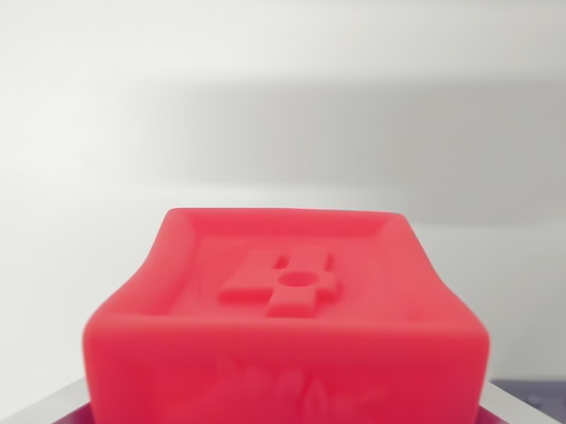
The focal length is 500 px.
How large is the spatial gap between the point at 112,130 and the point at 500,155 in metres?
0.173

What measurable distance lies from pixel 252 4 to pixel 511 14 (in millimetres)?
107

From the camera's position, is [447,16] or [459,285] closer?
[447,16]

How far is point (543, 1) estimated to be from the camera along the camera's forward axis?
20.3cm

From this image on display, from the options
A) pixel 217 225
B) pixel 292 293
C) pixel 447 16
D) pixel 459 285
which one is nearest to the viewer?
pixel 292 293

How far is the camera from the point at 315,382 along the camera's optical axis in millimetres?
69

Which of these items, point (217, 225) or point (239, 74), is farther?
point (239, 74)

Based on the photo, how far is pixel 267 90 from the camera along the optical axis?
0.217 meters

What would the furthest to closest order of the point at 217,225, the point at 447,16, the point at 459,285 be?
the point at 459,285, the point at 447,16, the point at 217,225

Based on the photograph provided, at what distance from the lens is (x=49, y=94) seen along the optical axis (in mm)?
221

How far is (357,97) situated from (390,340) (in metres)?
0.165

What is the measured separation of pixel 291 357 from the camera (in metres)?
0.067

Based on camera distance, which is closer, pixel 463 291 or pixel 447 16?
pixel 447 16

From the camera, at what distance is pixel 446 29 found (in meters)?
0.208

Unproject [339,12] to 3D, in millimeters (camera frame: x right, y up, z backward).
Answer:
(23, 83, -207)

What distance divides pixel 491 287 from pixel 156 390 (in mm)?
206

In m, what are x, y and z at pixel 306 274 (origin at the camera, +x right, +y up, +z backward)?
(0.004, -0.010, -0.083)

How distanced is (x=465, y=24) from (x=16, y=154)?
0.204 m

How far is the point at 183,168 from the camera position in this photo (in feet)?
0.746

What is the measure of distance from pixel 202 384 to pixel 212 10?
0.177m

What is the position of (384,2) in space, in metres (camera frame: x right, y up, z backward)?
(0.042, 0.087, -0.206)

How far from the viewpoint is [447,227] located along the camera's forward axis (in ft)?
0.758

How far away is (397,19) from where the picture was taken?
0.680 feet
